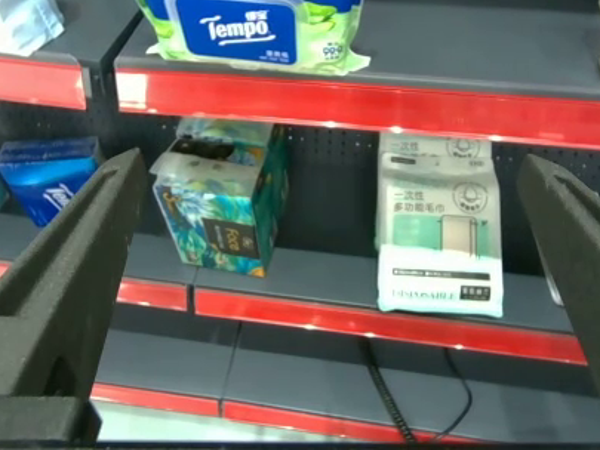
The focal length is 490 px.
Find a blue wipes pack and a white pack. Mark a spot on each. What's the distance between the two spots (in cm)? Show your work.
Blue wipes pack: pixel (48, 168), depth ≈ 67.9 cm
White pack: pixel (439, 191), depth ≈ 69.2 cm
Gap in the image plane ≈ 55.0 cm
Depth gap = 69.2 - 67.9 = 1.3 cm
Distance = sqrt(gap in the image plane^2 + depth gap^2) = sqrt(55.0^2 + 1.3^2) = 55.0 cm
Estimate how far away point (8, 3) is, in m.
0.397
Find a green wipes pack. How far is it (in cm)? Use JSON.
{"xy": [251, 8], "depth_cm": 35.4}
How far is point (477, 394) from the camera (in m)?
0.926
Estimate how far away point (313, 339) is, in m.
0.987
